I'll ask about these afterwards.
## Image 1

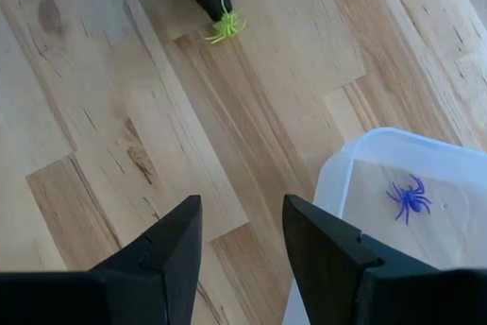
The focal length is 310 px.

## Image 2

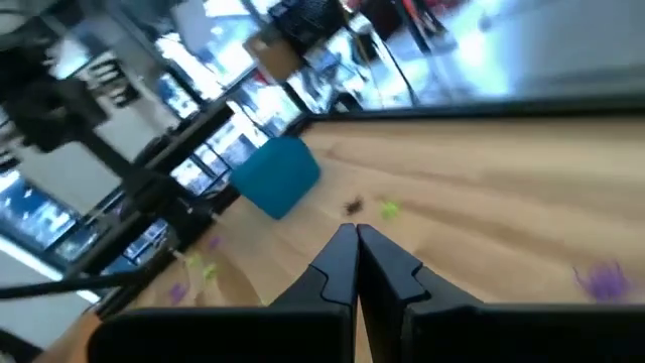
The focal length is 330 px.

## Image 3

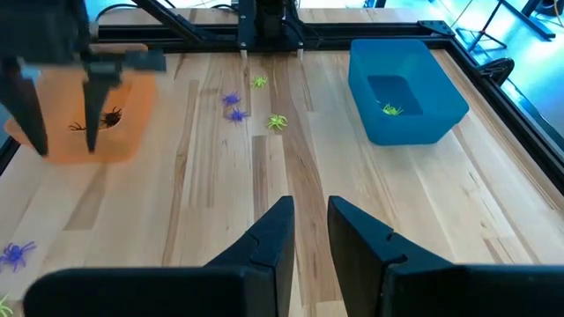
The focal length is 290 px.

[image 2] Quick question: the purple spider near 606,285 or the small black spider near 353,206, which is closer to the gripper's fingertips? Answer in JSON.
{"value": "purple spider"}
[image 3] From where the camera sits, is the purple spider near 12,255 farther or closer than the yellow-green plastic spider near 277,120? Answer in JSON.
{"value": "closer"}
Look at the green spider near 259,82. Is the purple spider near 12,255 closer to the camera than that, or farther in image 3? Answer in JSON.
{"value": "closer"}
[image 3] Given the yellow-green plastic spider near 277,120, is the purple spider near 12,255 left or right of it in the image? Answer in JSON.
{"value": "left"}
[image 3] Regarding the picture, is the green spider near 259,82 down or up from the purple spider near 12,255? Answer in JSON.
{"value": "up"}
